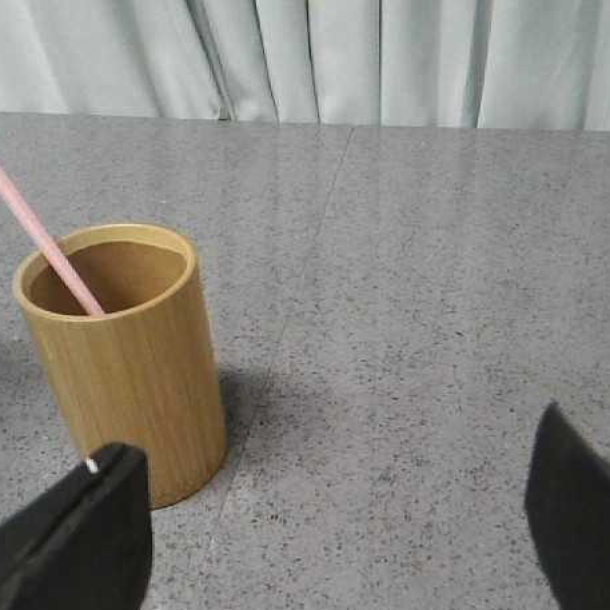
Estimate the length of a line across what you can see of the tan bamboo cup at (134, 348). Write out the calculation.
Real size ~ 15.0 cm
Endpoints: (87, 229), (192, 493)
Size in pixels = sqrt((192 - 87)**2 + (493 - 229)**2) = 284 px
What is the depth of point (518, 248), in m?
0.540
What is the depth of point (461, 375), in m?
0.425
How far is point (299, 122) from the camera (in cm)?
76.7
